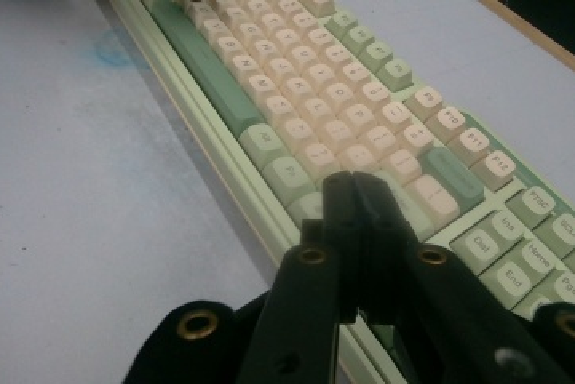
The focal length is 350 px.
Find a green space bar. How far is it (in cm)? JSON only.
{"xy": [238, 111], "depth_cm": 17.8}
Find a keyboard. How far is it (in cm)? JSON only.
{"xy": [304, 103], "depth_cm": 19.1}
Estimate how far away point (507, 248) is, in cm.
16.3
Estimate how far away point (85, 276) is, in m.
0.14
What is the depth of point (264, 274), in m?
0.16
